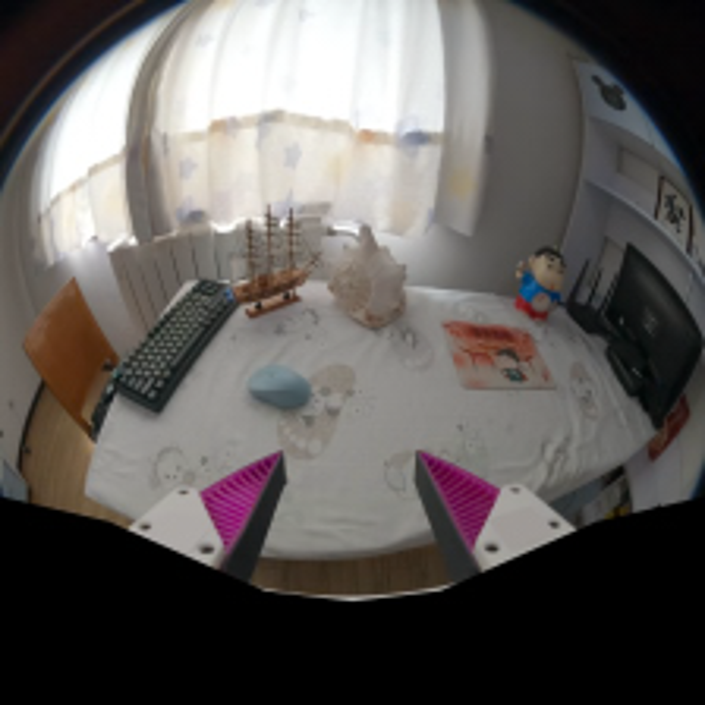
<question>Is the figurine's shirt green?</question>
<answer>No, it's blue.</answer>
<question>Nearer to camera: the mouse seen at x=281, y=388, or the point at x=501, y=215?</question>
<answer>mouse seen at x=281, y=388</answer>
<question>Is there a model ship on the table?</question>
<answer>Yes, with tall masts.</answer>
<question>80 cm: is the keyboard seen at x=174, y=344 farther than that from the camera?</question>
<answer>No</answer>
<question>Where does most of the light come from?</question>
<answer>Daylight comes through the curtained windows at the back.</answer>
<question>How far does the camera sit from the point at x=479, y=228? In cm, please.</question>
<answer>82.1</answer>
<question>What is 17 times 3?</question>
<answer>It's 51.</answer>
